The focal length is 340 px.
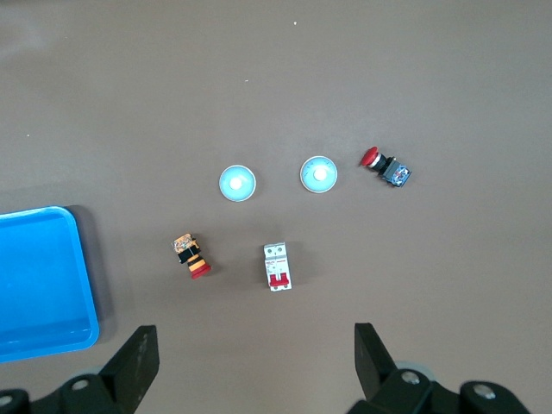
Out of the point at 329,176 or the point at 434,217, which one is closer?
the point at 329,176

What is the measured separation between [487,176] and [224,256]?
19.39 inches

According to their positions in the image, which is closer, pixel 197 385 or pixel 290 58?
pixel 290 58

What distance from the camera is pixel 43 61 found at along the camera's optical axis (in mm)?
583

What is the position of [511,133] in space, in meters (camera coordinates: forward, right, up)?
(0.581, 0.410, 0.132)

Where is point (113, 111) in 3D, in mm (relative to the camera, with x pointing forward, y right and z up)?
(589, -292, 172)

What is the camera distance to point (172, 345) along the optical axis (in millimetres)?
627

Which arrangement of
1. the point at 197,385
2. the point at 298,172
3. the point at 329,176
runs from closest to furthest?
the point at 329,176, the point at 298,172, the point at 197,385

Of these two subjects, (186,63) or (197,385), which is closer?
(186,63)

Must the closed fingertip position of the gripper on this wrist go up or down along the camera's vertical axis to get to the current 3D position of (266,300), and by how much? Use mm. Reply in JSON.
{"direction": "down", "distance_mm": 110}

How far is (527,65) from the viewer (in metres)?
0.57

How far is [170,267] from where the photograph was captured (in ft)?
2.01

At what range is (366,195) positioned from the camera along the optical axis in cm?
59.6

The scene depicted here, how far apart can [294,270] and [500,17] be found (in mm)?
562

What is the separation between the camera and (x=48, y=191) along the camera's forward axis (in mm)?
602

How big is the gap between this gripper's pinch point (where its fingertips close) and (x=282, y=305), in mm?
469

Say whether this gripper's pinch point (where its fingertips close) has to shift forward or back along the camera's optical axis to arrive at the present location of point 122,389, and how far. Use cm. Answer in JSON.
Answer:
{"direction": "back", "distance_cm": 4.9}

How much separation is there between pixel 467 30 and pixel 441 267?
1.366 feet

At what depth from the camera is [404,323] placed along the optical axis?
0.62 metres

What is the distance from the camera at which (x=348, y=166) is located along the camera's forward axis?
0.59 metres

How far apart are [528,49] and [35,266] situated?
0.95 metres

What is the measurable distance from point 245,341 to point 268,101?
44.2 cm

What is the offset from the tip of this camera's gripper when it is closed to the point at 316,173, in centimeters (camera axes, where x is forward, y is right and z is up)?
(39.2, 7.6, 11.7)

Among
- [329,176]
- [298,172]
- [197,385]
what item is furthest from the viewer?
[197,385]

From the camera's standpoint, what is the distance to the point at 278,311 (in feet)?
2.03

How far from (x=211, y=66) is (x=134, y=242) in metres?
0.34

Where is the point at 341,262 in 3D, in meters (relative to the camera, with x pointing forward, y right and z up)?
(0.608, 0.115, -0.099)
